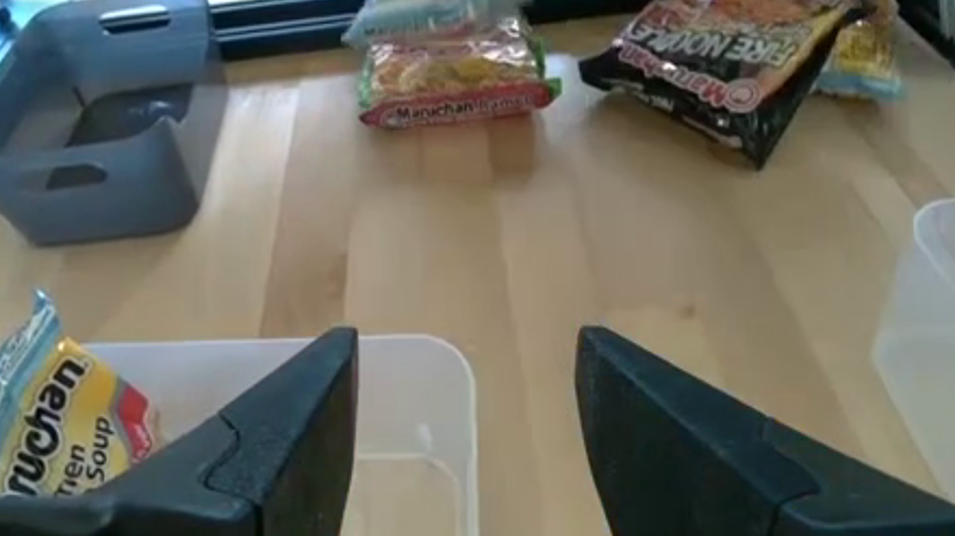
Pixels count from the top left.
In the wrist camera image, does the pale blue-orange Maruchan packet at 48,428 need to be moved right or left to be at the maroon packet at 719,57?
right
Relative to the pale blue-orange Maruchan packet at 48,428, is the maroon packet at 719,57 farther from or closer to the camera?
farther
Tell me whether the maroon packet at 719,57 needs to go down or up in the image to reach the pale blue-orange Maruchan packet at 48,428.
down
